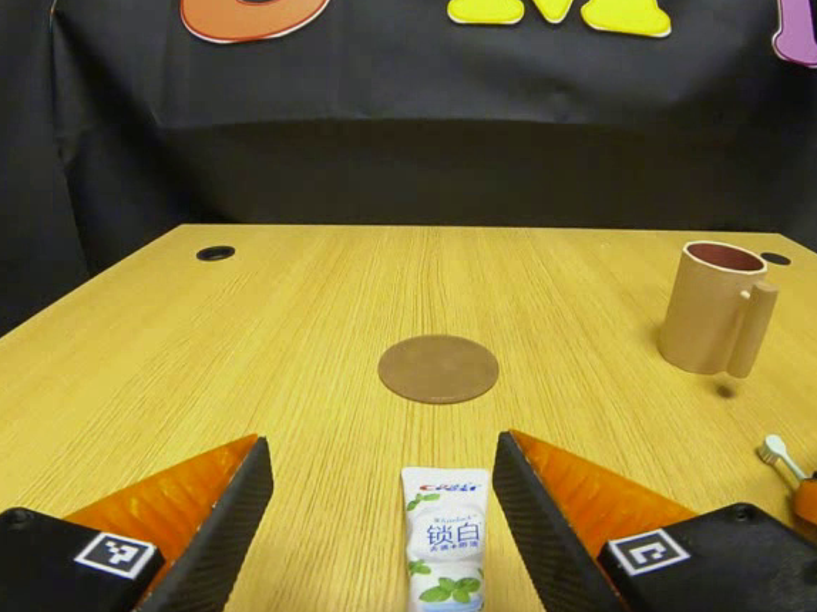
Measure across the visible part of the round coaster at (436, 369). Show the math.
Real span ≈ 8.4 cm
Opposite edges: (377, 370), (498, 370)
Span in the image = 498 - 377 = 121 px
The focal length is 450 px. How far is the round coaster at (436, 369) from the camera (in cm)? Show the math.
Depth = focal length · real span / span in the image = 450 · 8.4 / 121 = 31.2 cm
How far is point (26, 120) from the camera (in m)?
0.532
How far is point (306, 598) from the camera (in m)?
0.141
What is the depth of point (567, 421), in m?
0.248
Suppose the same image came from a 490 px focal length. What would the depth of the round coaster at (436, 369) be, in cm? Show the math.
Depth = focal length · real span / span in the image = 490 · 8.4 / 121 = 34.0 cm
